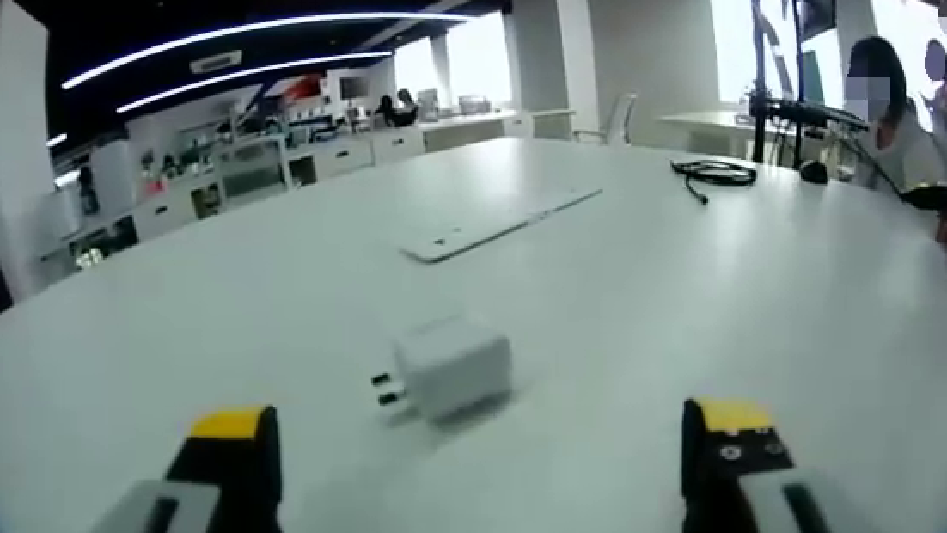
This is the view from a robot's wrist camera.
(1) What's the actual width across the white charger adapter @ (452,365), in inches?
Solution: 2 in
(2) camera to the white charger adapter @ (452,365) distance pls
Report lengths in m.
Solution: 0.15 m
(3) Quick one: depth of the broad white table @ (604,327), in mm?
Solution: 210 mm
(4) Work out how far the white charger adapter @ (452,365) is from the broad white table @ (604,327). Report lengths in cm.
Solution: 11 cm
